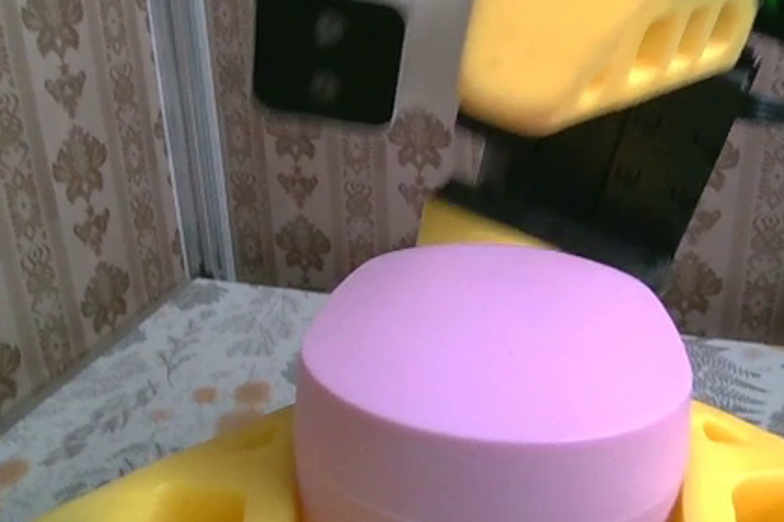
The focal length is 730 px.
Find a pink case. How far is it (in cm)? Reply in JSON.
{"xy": [493, 394], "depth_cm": 5.9}
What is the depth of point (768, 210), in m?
0.690
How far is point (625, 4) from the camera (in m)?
0.106
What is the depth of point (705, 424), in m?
0.079
